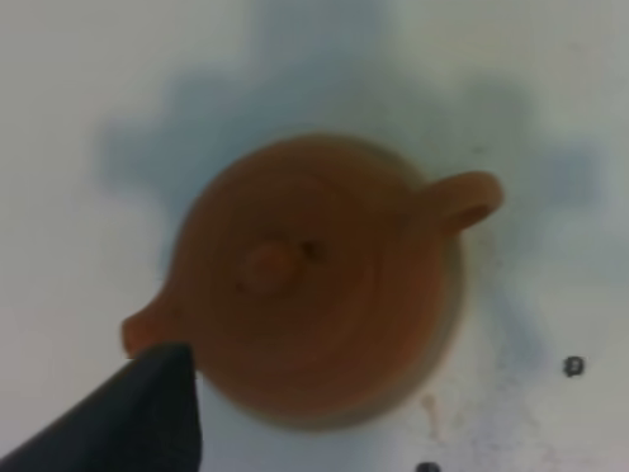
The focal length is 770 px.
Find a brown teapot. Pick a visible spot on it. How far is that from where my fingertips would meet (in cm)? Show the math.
Where the fingertips would meet: pixel (433, 368), depth: about 12.4 cm
Brown teapot: pixel (308, 291), depth: about 22.9 cm
Ahead = object depth - fingertip depth = 22.9 - 12.4 = 10.5 cm
Right of the fingertips: about -3.4 cm
Down from the fingertips: about 0.3 cm
Distance = sqrt(ahead^2 + right^2 + down^2) = sqrt(10.5^2 + (-3.4)^2 + 0.3^2) = 11.0 cm
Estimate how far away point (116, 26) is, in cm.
30.9
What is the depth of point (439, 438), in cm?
27.1
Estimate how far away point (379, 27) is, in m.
0.295
